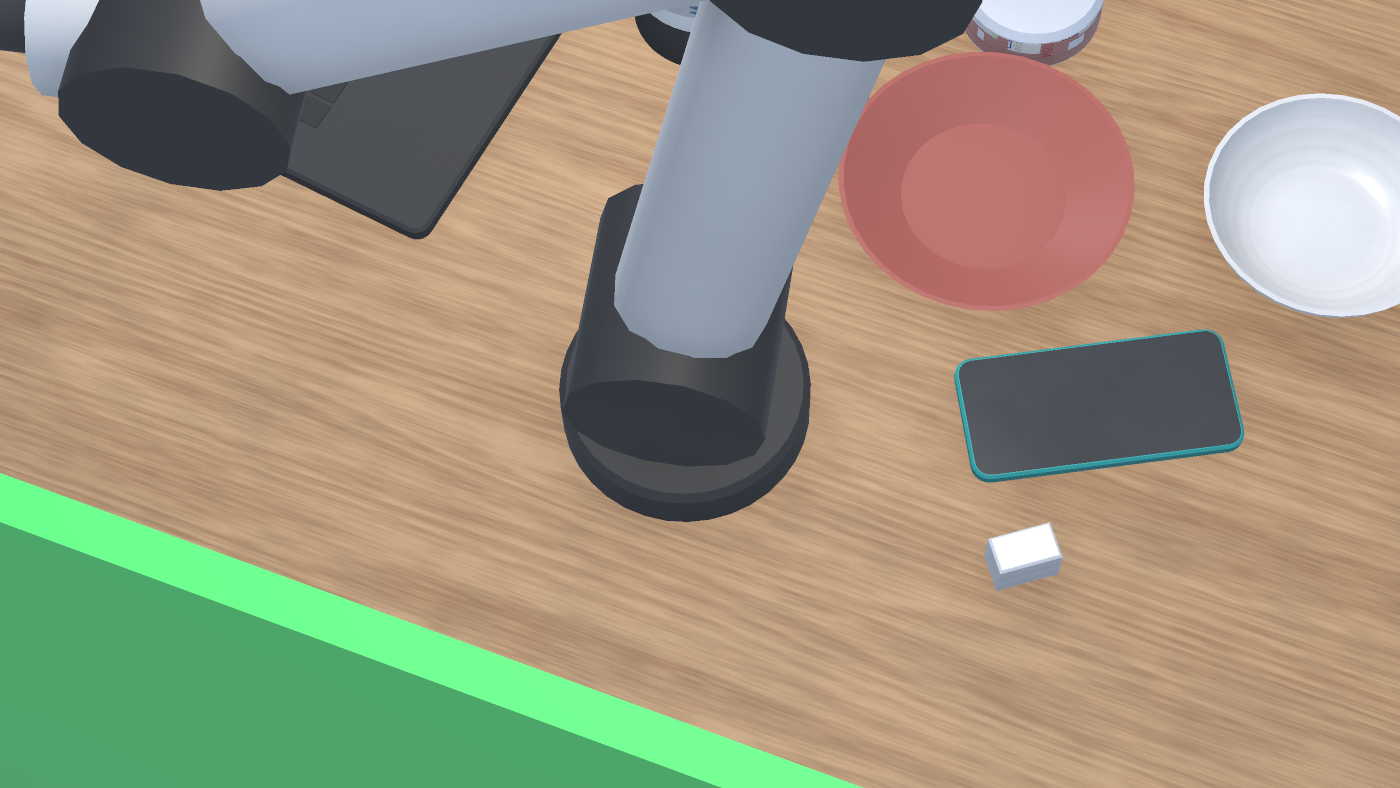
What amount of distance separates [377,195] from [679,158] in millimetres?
399

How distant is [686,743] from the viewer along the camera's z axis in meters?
1.071

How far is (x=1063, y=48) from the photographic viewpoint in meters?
1.557

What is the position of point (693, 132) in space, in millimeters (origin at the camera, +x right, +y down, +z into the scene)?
(-3, -113, 1148)

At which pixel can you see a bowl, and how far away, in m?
(1311,204), 1.529 m

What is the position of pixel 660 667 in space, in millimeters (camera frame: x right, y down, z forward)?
(-21, 146, 1426)

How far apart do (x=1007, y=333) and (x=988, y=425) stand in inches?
2.46

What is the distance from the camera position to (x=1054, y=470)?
1.461m

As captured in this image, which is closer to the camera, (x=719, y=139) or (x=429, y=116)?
(x=719, y=139)

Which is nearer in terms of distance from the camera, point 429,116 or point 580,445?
point 580,445

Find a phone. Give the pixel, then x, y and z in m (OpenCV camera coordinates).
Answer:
[1098, 405], at (0.221, 0.006, 1.475)

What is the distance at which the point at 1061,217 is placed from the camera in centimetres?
152.9

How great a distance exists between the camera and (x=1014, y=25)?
154.6 centimetres

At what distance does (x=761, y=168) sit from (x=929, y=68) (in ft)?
1.418

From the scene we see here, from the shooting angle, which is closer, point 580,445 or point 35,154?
point 580,445

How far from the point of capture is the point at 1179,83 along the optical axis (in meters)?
1.569

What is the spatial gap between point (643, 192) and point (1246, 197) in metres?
0.433

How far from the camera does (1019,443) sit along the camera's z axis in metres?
1.467

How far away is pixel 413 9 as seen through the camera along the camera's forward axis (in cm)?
108.5
